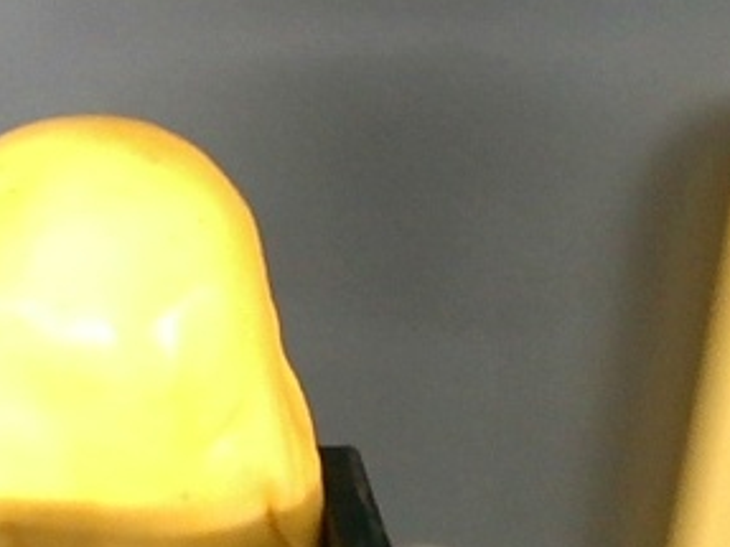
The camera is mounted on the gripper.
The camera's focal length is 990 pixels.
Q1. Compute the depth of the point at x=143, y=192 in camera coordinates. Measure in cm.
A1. 12.7 cm

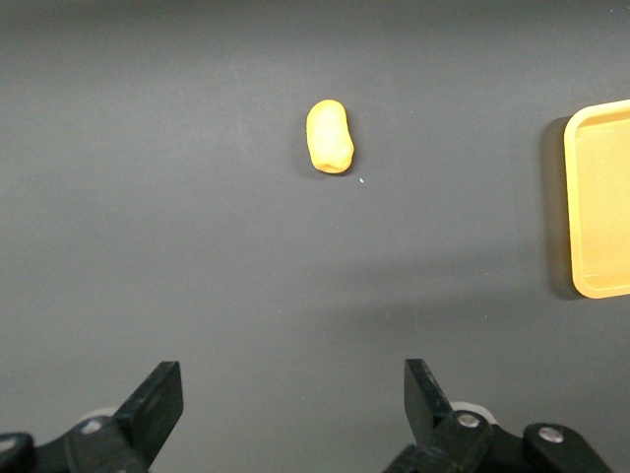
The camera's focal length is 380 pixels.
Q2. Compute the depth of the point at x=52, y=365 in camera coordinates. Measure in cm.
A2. 58.8 cm

